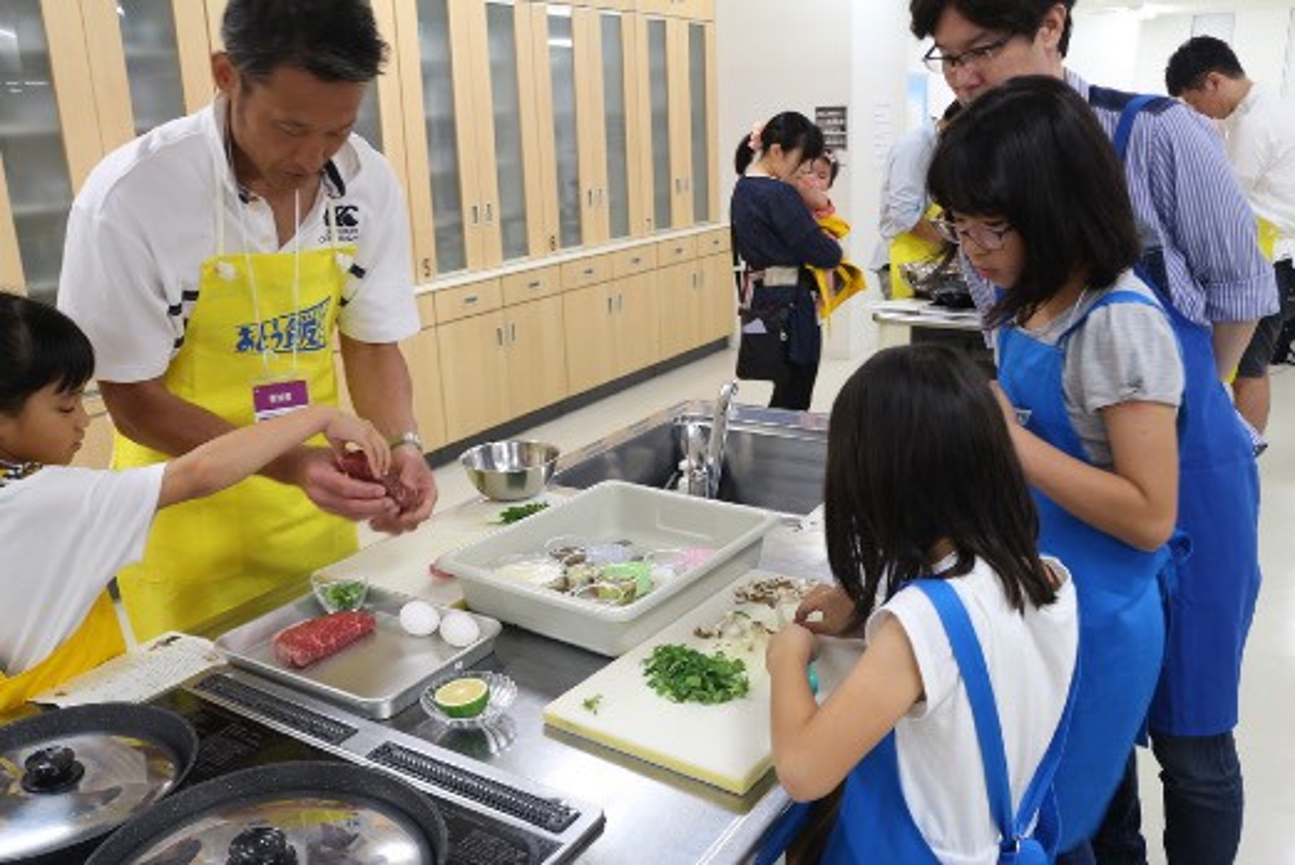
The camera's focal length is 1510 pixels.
How far is the stainless steel bowl at [510, 468] from where the picture was taken?
a. 11.10 m b. 5.20 m c. 2.44 m
c
How far is the red meat on tray at [321, 637] from where the picture was taken?
a. 17.94 m b. 1.88 m c. 3.99 m d. 8.46 m
b
How far is the metal tray at [361, 662] from where the picture was taken?
a. 0.85 m b. 1.87 m
b
How far is the small glass bowl at [490, 707] from where the picture was taken?
a. 3.70 m b. 1.76 m c. 0.83 m
b
How far is the spot at [192, 237] from where the picture was taken?
a. 2.07 m b. 1.14 m
a
How far is the spot at [1281, 702] from where the picture was taken?
a. 6.48 m b. 24.99 m c. 12.72 m d. 3.30 m
d
The spot at [28, 585] vs the spot at [157, 321]: is the first one nearer the camera?
a. No b. Yes
b
